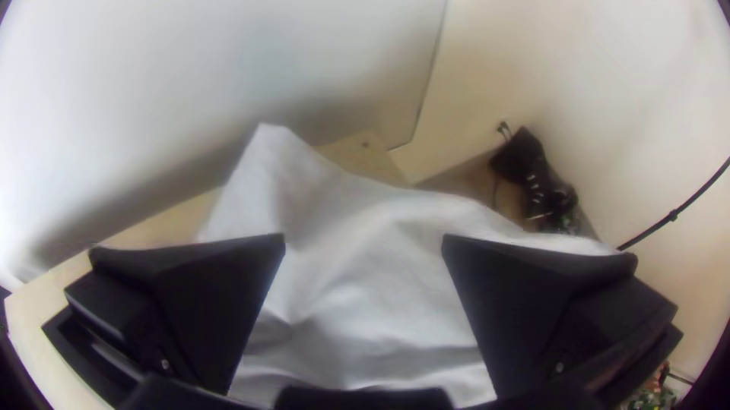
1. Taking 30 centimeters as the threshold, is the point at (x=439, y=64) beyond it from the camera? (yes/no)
Yes.
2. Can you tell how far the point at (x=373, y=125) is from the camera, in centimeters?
69.0 centimeters.
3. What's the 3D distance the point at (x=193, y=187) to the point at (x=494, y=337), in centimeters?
62.2 centimeters.
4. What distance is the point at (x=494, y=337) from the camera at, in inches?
2.4 inches.
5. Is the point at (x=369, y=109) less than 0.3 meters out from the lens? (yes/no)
No.
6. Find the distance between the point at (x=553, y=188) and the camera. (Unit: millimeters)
1247 millimeters.
